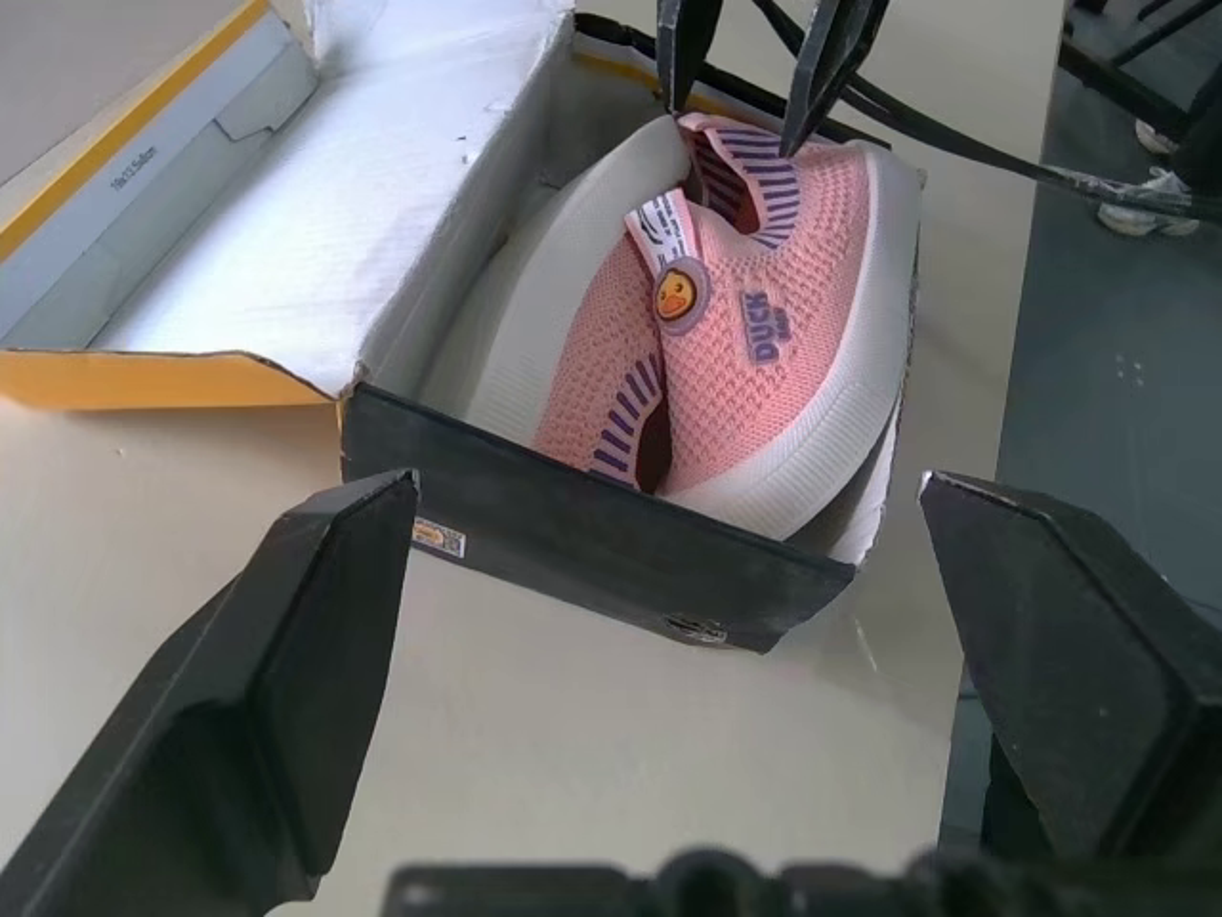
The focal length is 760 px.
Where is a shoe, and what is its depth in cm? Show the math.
Location: (783, 258)
Edges: (657, 320), (906, 340)
Span in pixels = sqrt((906 - 657)^2 + (340 - 320)^2) = 250 px
Actual span ≈ 7.1 cm
Distance = focal length * actual span / span in pixels = 760 * 7.1 / 250 = 21.6 cm
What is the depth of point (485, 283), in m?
0.23
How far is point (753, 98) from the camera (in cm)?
26.3
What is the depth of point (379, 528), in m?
0.09
